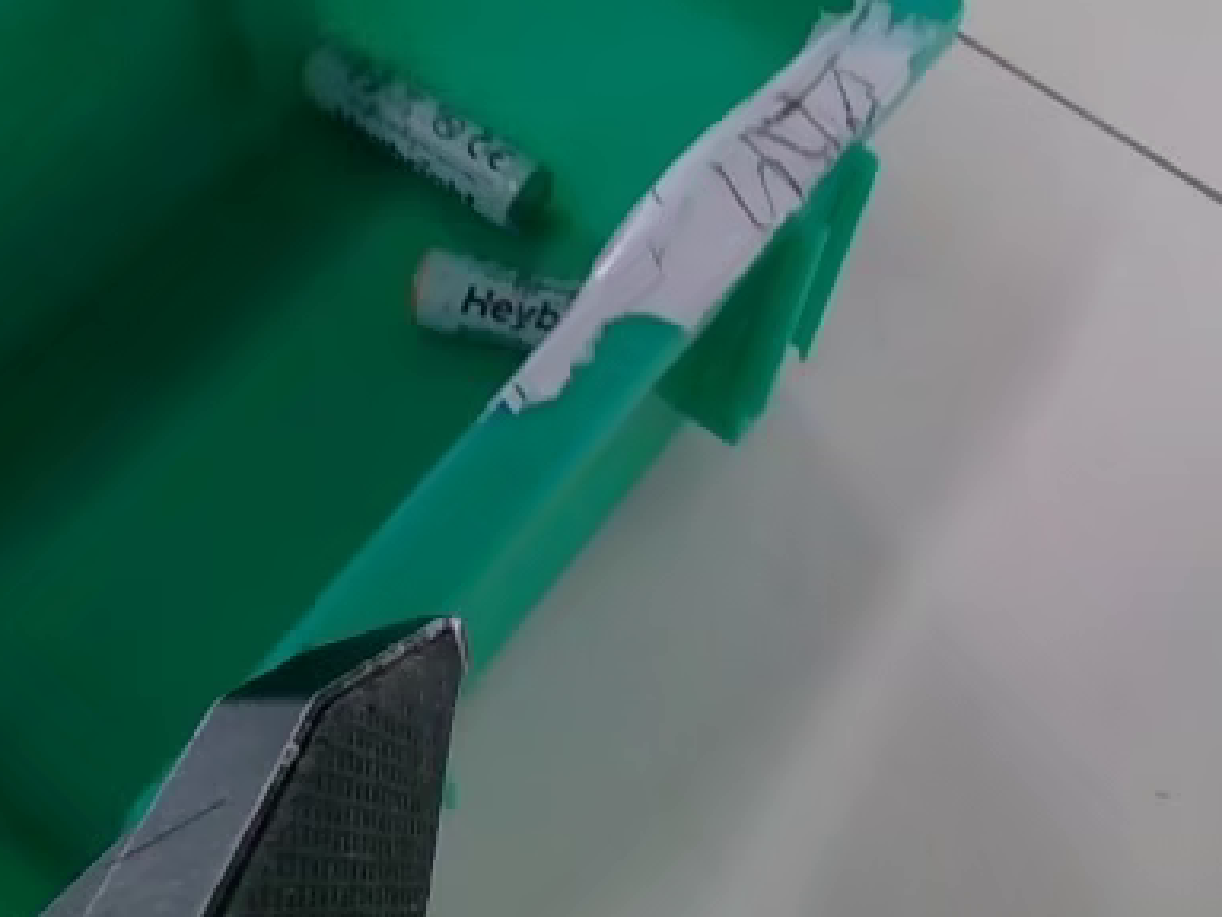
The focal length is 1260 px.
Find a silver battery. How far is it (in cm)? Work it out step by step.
Position in the image: (393, 109)
Edges: (310, 55), (540, 209)
Size in pixels = sqrt((540 - 310)^2 + (209 - 55)^2) = 277 px
Actual size: about 5.4 cm
Distance = focal length * actual size / size in pixels = 1260 * 5.4 / 277 = 24.6 cm
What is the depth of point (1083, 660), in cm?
22.4
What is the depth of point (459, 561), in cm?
13.8
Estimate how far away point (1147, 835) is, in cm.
20.9
